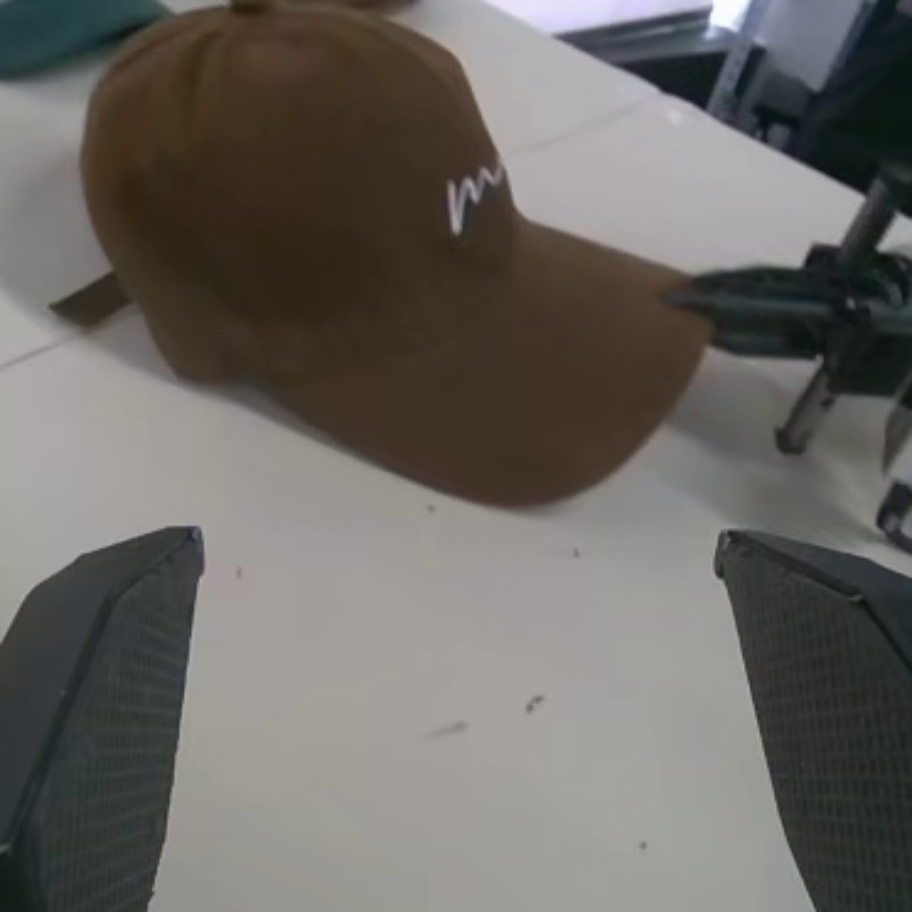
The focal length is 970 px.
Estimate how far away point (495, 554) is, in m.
0.34
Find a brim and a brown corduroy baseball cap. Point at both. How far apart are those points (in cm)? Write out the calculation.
Brim: pixel (534, 399), depth ≈ 36.8 cm
Brown corduroy baseball cap: pixel (310, 227), depth ≈ 34.8 cm
Offset in the image plane ≈ 10.3 cm
Depth offset = 36.8 − 34.8 = 2.0 cm
Straight-line distance = √(offset in the image plane² + depth offset²) = √(10.3² + 2.0²) = 10.5 cm
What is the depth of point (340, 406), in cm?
36.5
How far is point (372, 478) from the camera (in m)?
0.35
